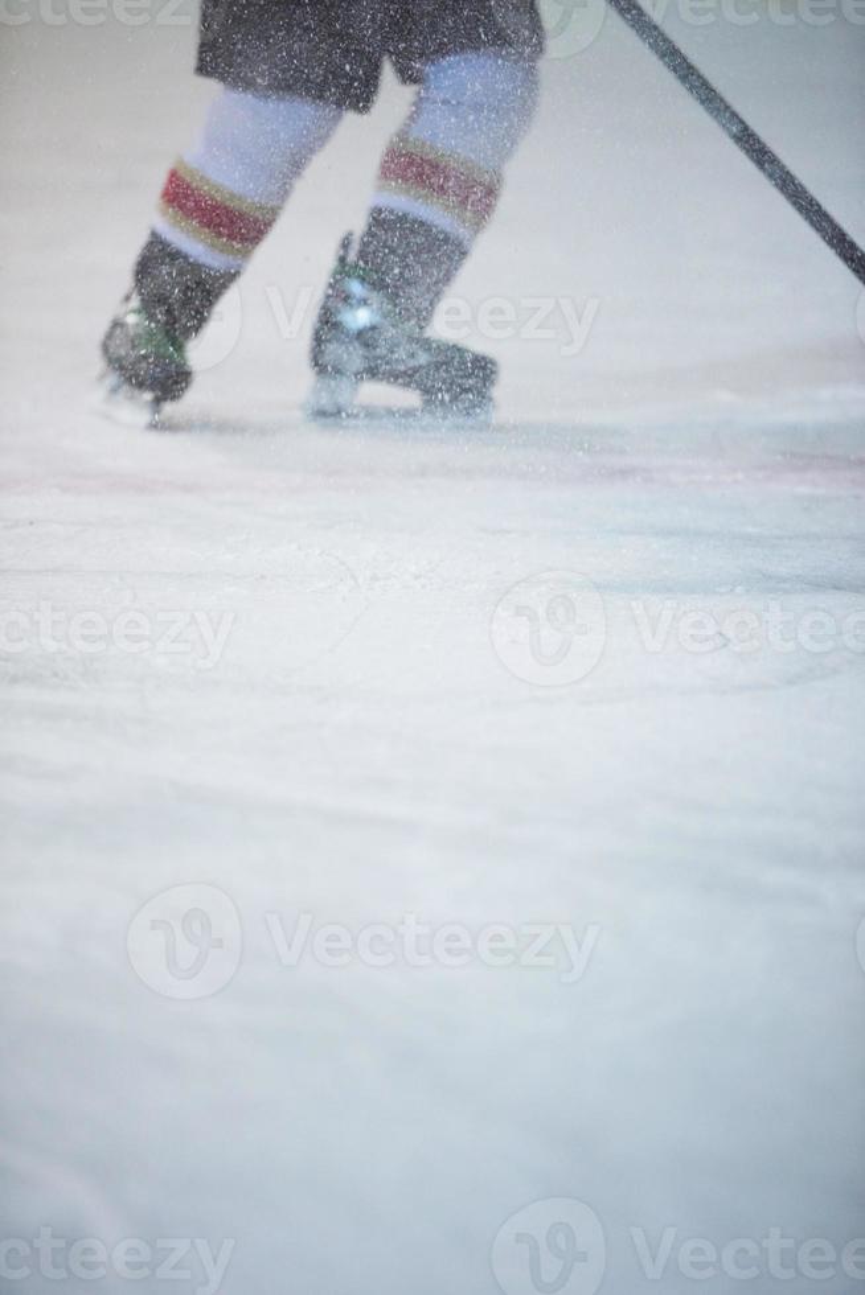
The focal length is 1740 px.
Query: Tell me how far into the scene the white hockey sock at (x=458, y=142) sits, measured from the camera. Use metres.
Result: I'd estimate 2.646 metres.
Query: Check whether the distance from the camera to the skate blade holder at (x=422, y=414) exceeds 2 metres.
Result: yes
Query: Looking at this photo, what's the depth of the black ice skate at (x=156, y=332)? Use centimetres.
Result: The black ice skate at (x=156, y=332) sits about 263.0 centimetres away.
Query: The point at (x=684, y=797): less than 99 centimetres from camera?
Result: no
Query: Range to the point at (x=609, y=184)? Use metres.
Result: About 2.680 metres from the camera.
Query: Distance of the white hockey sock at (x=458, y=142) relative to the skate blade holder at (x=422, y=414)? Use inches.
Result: That's roughly 16.7 inches.
